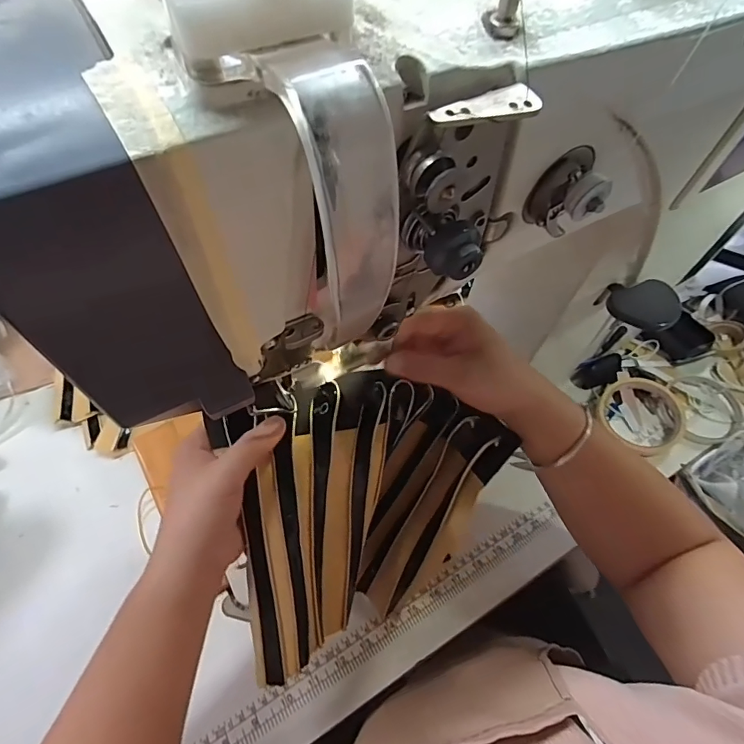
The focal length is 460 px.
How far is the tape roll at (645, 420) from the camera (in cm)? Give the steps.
Opposite edges: (606, 386), (677, 442)
True size ≈ 10.4 cm
Size in pixels = √((677 − 606)² + (442 − 386)²) = 90 px
Depth = focal length × true size / size in pixels = 460 × 10.4 / 90 = 53.2 cm
